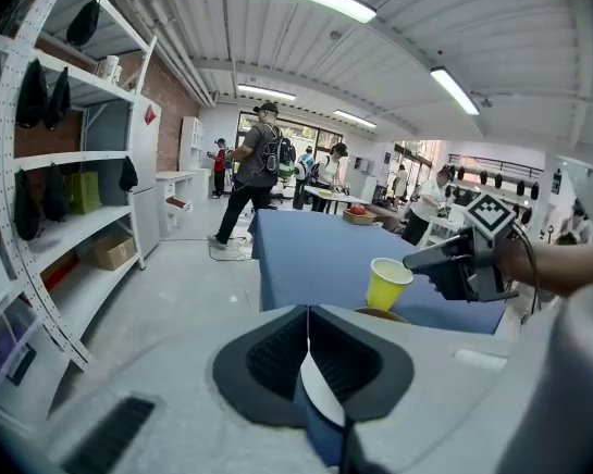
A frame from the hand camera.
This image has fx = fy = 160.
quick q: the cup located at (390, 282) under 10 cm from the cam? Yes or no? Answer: no
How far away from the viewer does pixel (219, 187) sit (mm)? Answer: Depth: 3881 mm.
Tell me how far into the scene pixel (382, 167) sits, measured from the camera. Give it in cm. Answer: Roughly 508.6 cm.
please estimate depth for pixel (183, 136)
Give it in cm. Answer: Its depth is about 275.8 cm.
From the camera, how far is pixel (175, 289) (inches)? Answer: The depth is 46.6 in.
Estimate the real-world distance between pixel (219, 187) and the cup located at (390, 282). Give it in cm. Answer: They're about 441.9 cm apart.
